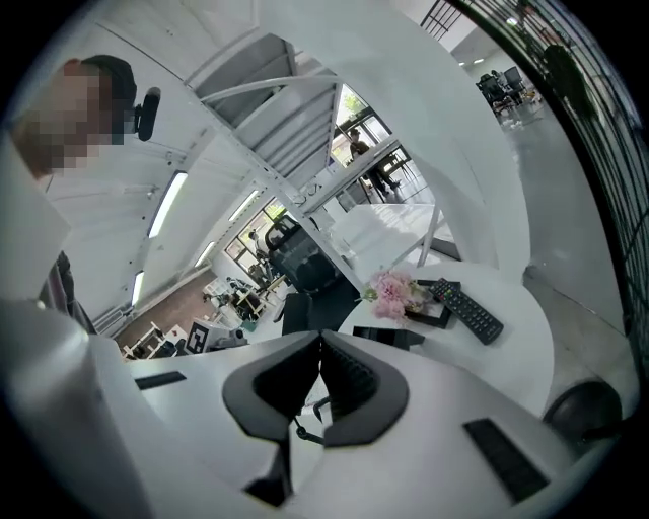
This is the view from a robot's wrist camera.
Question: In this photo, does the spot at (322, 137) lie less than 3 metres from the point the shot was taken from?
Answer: yes

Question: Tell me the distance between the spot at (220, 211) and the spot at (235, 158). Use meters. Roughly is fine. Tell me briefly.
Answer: As the crow flies, the spot at (220, 211) to the spot at (235, 158) is 1.7 metres.

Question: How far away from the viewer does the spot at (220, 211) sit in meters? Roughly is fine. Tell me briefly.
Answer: The camera sees the spot at (220, 211) at a depth of 3.6 metres.

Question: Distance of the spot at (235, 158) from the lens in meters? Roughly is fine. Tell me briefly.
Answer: Looking through the camera, the spot at (235, 158) is about 2.5 metres away.

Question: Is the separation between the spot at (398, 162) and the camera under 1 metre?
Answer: no

